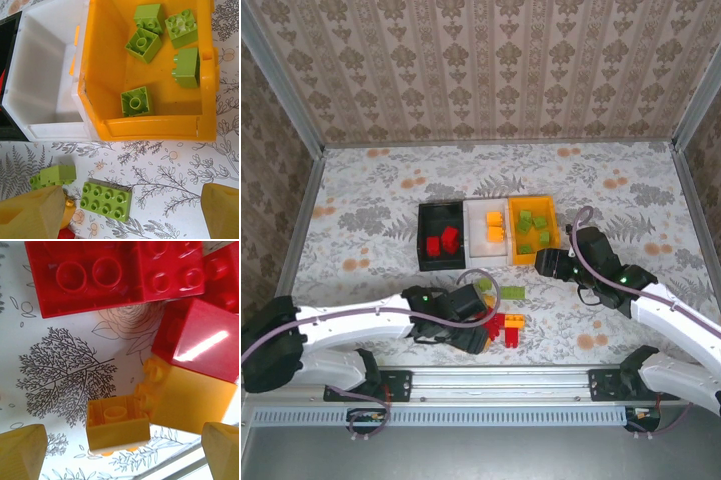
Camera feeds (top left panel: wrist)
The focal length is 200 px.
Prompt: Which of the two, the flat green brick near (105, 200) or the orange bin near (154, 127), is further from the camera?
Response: flat green brick

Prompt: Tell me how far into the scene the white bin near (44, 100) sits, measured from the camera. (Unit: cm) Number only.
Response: 28.6

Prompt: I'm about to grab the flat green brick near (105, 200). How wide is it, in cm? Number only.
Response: 3.7

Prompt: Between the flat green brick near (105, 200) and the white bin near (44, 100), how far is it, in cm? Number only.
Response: 16.9

